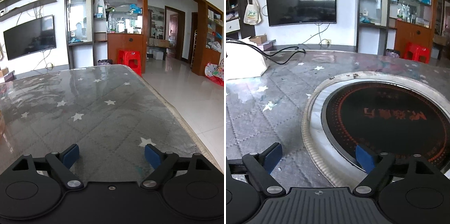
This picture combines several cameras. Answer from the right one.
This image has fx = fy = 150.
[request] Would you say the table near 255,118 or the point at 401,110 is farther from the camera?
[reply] point at 401,110
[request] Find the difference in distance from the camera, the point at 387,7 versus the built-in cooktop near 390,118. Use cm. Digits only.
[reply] 123.7
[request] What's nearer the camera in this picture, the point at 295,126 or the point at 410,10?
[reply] point at 295,126
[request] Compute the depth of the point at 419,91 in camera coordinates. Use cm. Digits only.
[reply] 31.1
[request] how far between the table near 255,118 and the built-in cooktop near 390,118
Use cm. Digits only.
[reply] 20.7
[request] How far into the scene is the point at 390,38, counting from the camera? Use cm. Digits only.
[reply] 199.1
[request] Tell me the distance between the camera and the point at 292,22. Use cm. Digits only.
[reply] 187.3
